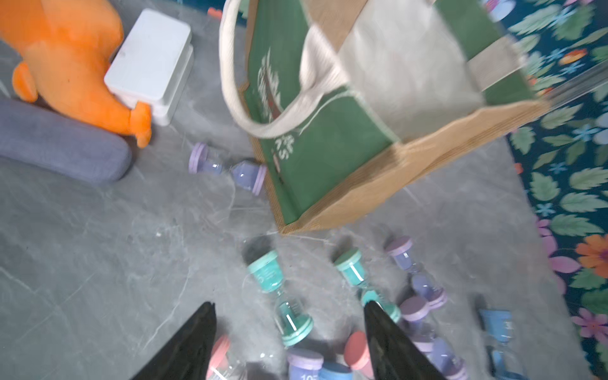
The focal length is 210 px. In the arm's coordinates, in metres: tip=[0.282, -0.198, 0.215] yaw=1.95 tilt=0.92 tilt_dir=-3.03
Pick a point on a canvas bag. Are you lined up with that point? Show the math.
Canvas bag: at (355, 119)
Spot straight below the gripper: (242, 297)
Gap right in the image ≈ 0.033 m
Gap up in the image ≈ 0.096 m
Image right, in the arm's axes = (cos(yaw), sin(yaw)) = (cos(1.95), sin(1.95)) = (-0.370, 0.929)
Image up, in the arm's axes = (-sin(yaw), cos(yaw)) = (-0.929, -0.370)
Move = gap right · image right + gap up · image up = 0.033 · (-0.370, 0.929) + 0.096 · (-0.929, -0.370) = (-0.101, -0.005) m
New position = tip + move = (0.282, -0.198) + (-0.101, -0.005) = (0.181, -0.203) m
Length of the move = √((-0.101)² + (-0.005)²) = 0.101 m
Lined up (within 0.02 m)? 0.101 ≥ 0.02, so no
